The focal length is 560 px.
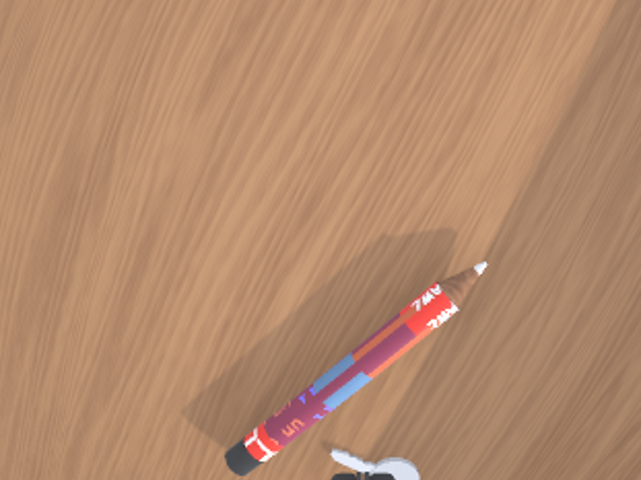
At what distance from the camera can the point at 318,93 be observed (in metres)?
0.21

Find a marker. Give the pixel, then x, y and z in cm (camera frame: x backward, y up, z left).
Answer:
(353, 371), at (-21.8, -5.3, -1.3)

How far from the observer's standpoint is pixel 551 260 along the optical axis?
0.710ft

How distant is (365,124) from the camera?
8.30 inches

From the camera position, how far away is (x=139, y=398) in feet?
0.81

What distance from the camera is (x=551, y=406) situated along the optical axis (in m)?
0.23

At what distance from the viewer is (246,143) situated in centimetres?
21.6

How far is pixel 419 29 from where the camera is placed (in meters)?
0.20

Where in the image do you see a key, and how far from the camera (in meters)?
(390, 464), 0.239 meters

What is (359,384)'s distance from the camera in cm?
22.0
